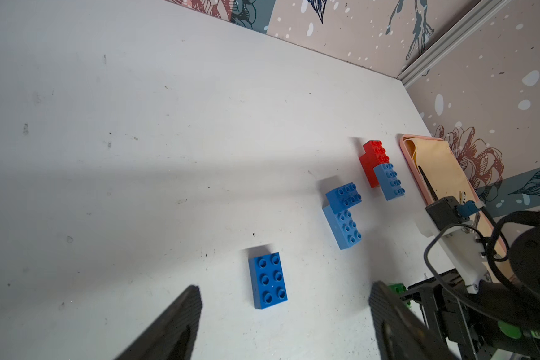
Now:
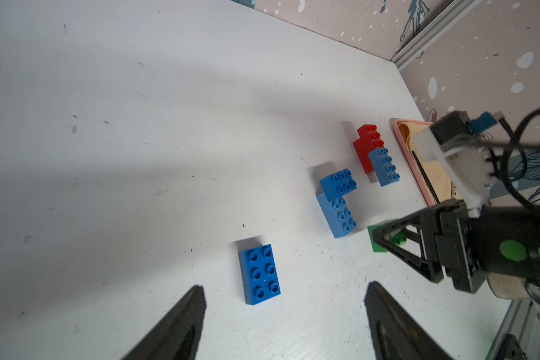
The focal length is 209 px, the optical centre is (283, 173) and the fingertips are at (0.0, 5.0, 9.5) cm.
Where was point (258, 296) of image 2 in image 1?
[266, 301]
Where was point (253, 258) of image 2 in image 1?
[262, 265]
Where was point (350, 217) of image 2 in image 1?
[355, 229]
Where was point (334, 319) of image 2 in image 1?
[339, 329]
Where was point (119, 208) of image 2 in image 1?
[144, 214]
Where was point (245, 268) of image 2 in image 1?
[254, 274]
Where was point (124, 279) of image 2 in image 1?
[147, 279]
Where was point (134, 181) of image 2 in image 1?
[157, 191]
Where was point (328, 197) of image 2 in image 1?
[334, 209]
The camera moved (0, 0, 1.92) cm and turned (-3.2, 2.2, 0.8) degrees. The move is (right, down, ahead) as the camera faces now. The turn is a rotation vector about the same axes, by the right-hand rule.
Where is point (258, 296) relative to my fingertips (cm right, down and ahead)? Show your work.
In image 1: (266, 301)
Lens distortion: small, but non-square pixels can throw off triangulation
Depth by eye ~ 20.0 cm
Right of the camera ~ -2.4 cm
Down from the camera ~ 11.0 cm
Offset = (right, down, depth) - fingertips = (-2.4, 11.0, 20.0) - (0.0, 5.0, 9.5) = (-2.4, 6.0, 10.5) cm
Would the fingertips close on that exact spot? no
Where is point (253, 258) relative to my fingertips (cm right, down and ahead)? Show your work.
In image 1: (262, 265)
Lens distortion: small
With the camera's turn undone = (262, 265) rotated by (3.2, -2.2, -0.8) degrees = (256, 252)
Disparity in y = 252 - 258 = -6 px, too small to triangulate
Depth by eye ~ 21.7 cm
Right of the camera ~ -3.1 cm
Down from the camera ~ 8.3 cm
Offset = (right, down, depth) - fingertips = (-3.1, 8.3, 21.7) - (0.0, 5.0, 9.5) = (-3.1, 3.3, 12.2) cm
Would the fingertips close on that exact spot? no
